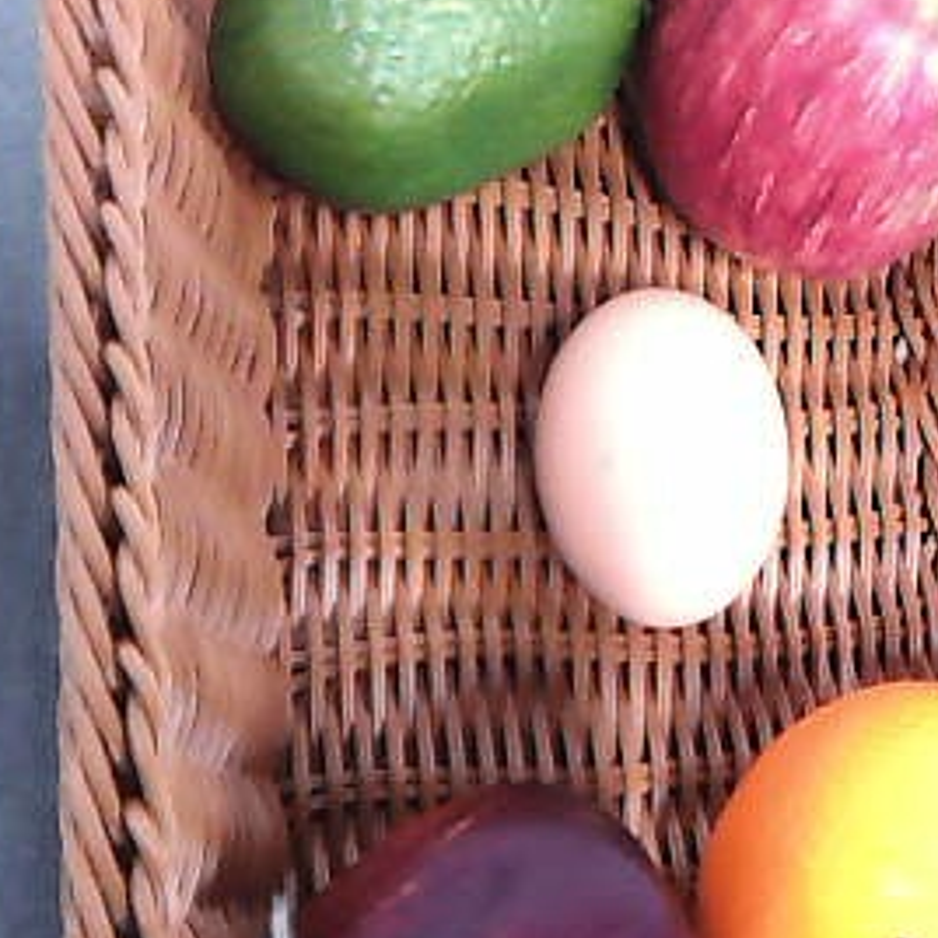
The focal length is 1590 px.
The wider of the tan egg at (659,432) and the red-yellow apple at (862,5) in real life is the red-yellow apple.
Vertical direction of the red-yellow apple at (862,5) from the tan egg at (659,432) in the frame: up
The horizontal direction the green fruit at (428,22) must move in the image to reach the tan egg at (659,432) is right.
